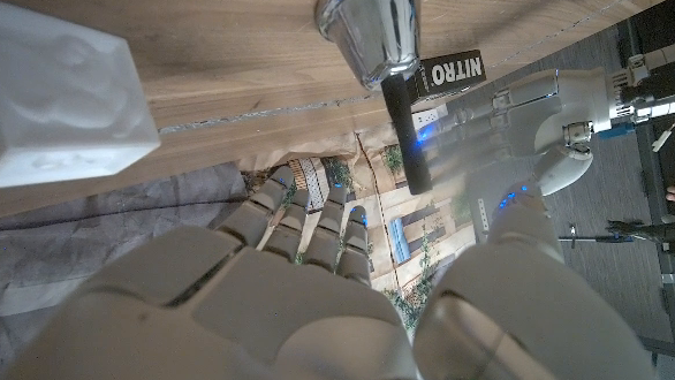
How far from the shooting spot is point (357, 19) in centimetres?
15.3

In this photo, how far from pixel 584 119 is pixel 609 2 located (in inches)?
9.19

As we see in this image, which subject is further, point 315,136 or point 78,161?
point 315,136

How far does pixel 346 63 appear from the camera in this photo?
0.856 ft

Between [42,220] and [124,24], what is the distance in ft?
1.46

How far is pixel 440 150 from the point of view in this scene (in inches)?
14.56

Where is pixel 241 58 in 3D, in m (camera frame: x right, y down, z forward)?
(-0.068, -0.086, 0.187)

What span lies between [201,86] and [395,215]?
0.62 metres

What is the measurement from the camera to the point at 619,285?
1.43 metres

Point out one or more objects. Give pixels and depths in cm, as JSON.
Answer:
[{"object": "bell", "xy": [370, 33], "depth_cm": 15.4}]

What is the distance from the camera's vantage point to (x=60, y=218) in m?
0.40

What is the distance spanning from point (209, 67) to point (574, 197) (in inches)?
76.41

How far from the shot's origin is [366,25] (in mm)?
153

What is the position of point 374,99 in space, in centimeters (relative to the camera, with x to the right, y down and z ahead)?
(6.4, -14.1, 44.6)

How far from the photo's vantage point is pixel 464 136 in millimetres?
350

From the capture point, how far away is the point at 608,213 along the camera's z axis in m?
1.39

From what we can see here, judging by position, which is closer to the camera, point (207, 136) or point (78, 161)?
point (78, 161)

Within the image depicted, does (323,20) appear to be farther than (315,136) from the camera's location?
No
